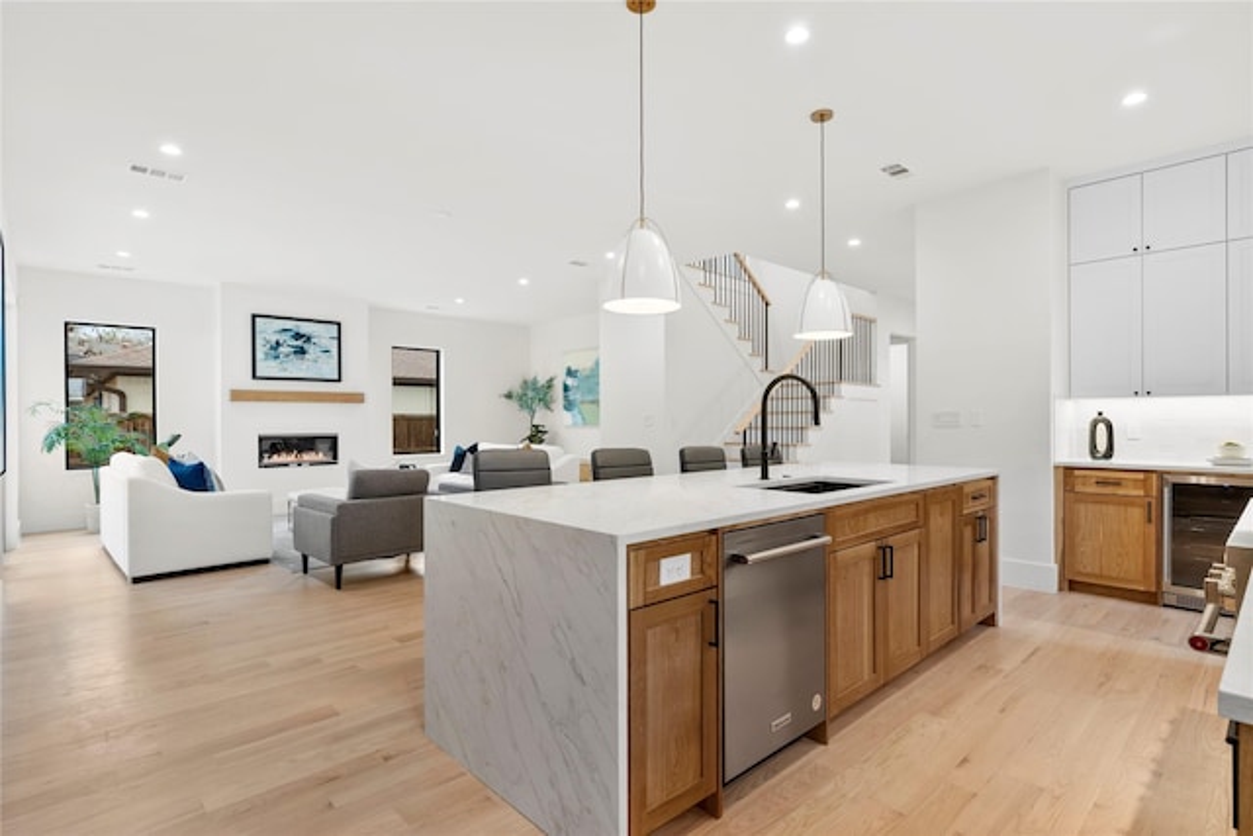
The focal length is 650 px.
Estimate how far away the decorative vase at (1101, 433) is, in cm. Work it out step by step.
Opposite edges: (1101, 411), (1101, 461)
Real size ≈ 33.8 cm
Size in pixels = 461 − 411 = 50 px
Distance from the camera = focal length × real size / size in pixels = 650 × 33.8 / 50 = 439.4 cm
